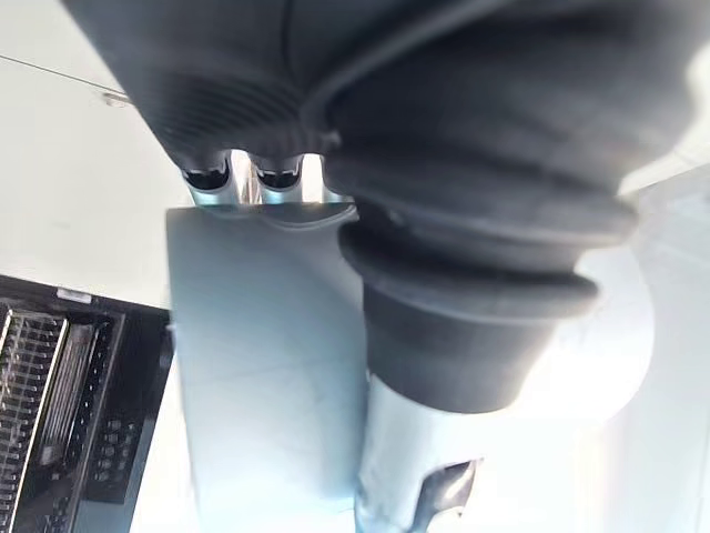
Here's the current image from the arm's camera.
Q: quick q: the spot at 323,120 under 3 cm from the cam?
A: Nope
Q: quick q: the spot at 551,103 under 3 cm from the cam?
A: Nope
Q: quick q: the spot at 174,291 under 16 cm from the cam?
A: Yep
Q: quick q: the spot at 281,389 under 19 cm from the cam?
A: Yep
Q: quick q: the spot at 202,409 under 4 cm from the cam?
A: Nope
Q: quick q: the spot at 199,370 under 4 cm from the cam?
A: Nope
